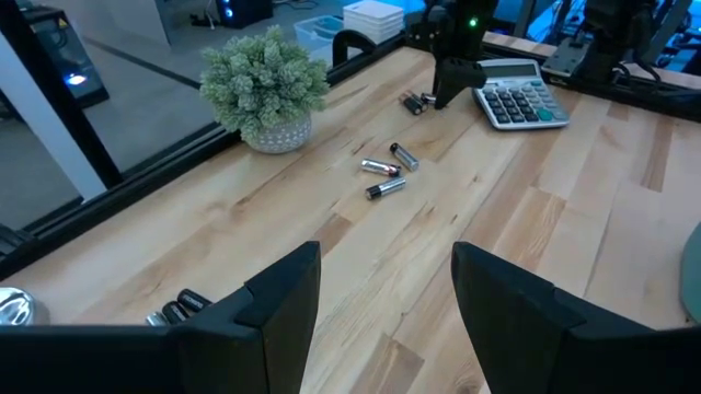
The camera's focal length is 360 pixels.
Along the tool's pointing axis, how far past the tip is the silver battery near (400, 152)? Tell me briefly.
Approx. 14.4 inches.

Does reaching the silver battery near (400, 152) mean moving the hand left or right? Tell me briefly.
Confirmed: right.

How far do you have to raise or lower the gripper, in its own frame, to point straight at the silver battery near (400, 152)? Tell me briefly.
The gripper should go 1.8 inches down.

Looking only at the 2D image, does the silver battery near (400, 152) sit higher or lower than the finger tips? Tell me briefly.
The silver battery near (400, 152) is higher in the 2D image.

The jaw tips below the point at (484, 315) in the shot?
No.

